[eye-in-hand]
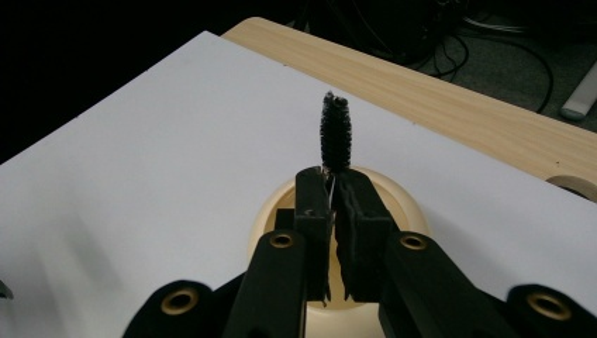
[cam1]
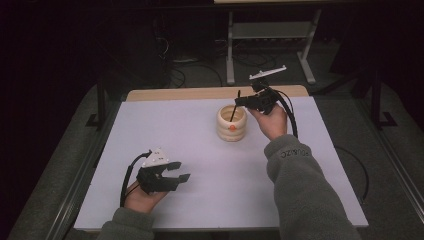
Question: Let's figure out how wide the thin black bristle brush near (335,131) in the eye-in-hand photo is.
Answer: 1.0 centimetres wide.

